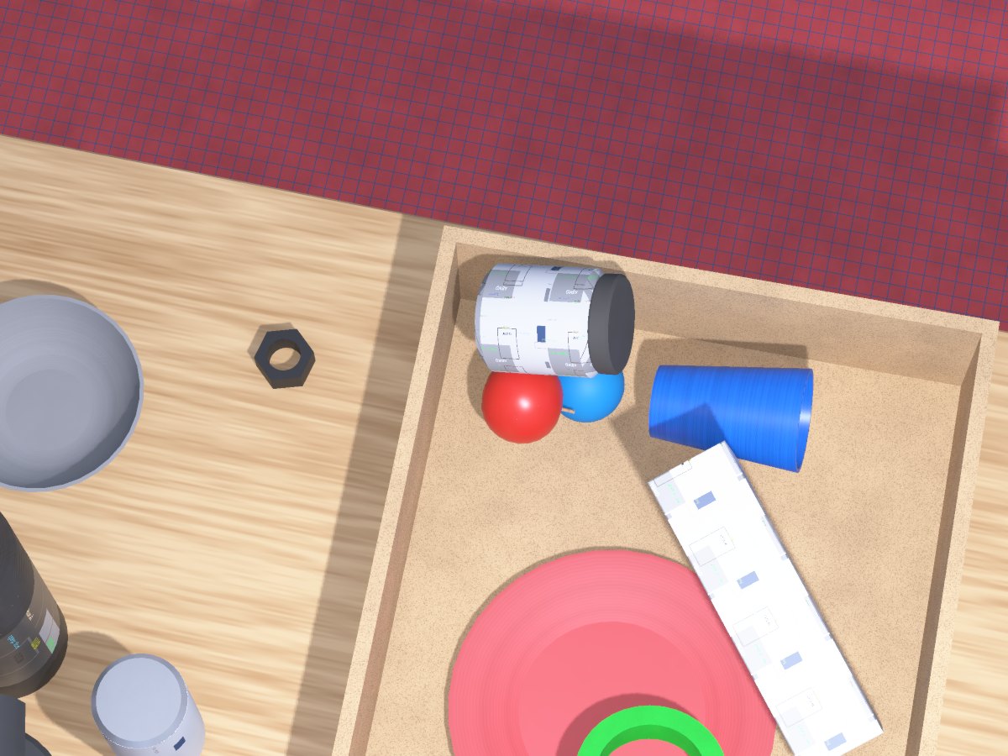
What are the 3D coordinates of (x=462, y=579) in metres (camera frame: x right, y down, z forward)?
(-0.030, 0.146, 2.237)

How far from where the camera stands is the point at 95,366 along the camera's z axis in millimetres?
2286

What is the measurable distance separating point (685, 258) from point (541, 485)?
95.5cm

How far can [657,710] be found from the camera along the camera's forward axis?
212.0cm

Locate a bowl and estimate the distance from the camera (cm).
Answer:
[63,392], 228.6 cm

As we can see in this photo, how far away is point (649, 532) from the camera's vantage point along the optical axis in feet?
7.37

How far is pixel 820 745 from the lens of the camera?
202.0 cm

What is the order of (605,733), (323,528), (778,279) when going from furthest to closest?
1. (778,279)
2. (323,528)
3. (605,733)

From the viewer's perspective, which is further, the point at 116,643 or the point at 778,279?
the point at 778,279

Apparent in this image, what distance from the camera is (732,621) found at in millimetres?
2034

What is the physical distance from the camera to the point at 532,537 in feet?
7.37

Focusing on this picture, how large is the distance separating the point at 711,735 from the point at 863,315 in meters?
0.32

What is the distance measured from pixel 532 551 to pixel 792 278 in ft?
3.26

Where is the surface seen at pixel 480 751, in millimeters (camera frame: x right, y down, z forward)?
(-17, 265, 2181)

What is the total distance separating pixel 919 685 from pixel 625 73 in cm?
121.4

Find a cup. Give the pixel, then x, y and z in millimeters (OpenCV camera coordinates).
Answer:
(735,411), at (163, 23, 2163)

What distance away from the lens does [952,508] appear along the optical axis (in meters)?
2.15

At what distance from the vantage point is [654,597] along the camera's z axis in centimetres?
221.9

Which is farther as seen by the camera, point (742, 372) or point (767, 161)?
point (767, 161)
